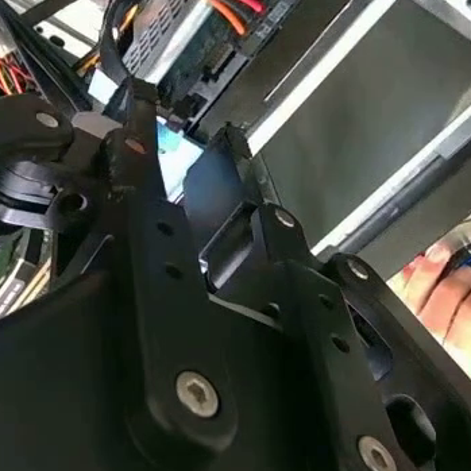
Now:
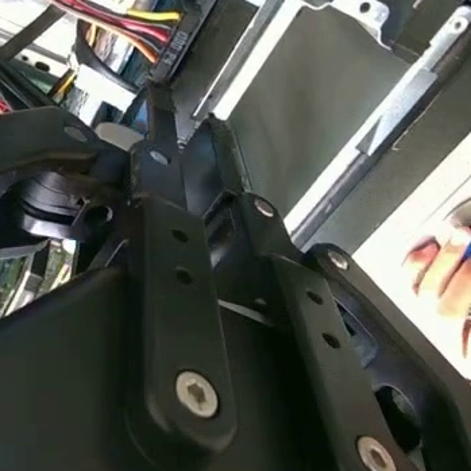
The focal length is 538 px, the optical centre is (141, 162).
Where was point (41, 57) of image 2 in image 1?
[58, 31]
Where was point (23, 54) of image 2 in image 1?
[40, 26]
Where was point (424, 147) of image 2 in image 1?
out of view
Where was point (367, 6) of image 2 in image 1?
out of view
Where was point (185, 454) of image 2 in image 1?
on the gripper
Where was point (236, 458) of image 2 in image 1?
on the gripper
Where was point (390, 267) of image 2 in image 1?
hidden
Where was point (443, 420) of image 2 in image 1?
on the gripper
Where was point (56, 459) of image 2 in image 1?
on the gripper
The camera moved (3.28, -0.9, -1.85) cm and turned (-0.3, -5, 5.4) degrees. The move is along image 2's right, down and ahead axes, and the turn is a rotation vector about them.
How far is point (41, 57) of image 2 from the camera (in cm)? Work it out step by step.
Same point in image 1: (58, 31)
Lens distortion: small
Corrected for the turn = (58, 31) rotated by (0.3, 5, -5.4) degrees = (93, 36)
Parallax in x = 93 - 41 = 52 px
Pixels from centre = 93 - 141 = -48 px
Depth = (focal length × move right - pixels from centre × move ahead) / parallax = (538 × 3.28 - (-48) × (-1.85)) / 52 = (1764.64 - 88.8) / 52 = 1675.84 / 52 = 32.2 cm
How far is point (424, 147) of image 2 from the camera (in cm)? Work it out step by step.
Same point in image 1: out of view, so can't triangulate
Depth by eye ≈ 16.3 cm
